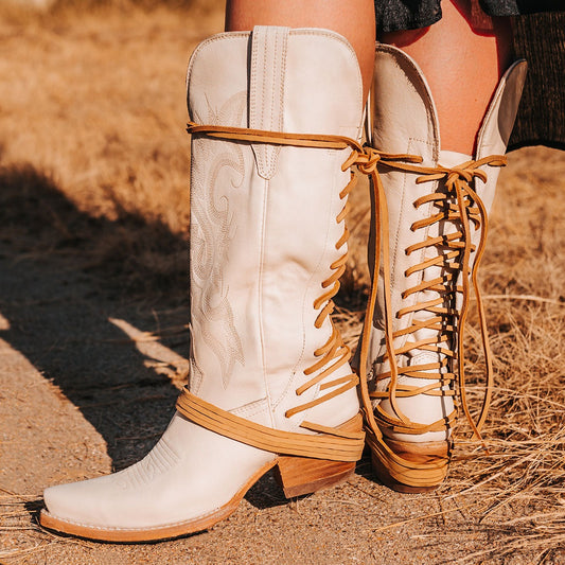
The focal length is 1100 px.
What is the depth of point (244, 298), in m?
0.96
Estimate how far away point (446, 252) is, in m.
1.06
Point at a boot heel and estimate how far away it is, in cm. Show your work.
Pixel: (310, 474)
Opposite edges: (275, 476), (354, 470)
Apparent size = √((354 - 275)² + (476 - 470)²) = 79 px
Actual size ≈ 7.2 cm
Distance from the camera = focal length · actual size / apparent size = 1100 · 7.2 / 79 = 100.3 cm
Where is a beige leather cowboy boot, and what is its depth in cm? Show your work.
Pixel: (253, 294)
Opposite edges: (202, 527), (309, 31)
Apparent size = √((309 - 202)² + (527 - 31)²) = 507 px
Actual size ≈ 44.4 cm
Distance from the camera = focal length · actual size / apparent size = 1100 · 44.4 / 507 = 96.3 cm
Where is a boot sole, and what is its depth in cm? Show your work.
Pixel: (287, 479)
Opposite edges: (46, 527), (354, 463)
Apparent size = √((354 - 46)² + (527 - 463)²) = 315 px
Actual size ≈ 28.1 cm
Distance from the camera = focal length · actual size / apparent size = 1100 · 28.1 / 315 = 98.1 cm
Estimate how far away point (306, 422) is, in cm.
98.8
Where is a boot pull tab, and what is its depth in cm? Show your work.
Pixel: (267, 91)
Opposite edges: (265, 179), (268, 27)
Apparent size = √((268 - 265)² + (179 - 27)²) = 152 px
Actual size ≈ 12.7 cm
Distance from the camera = focal length · actual size / apparent size = 1100 · 12.7 / 152 = 91.9 cm
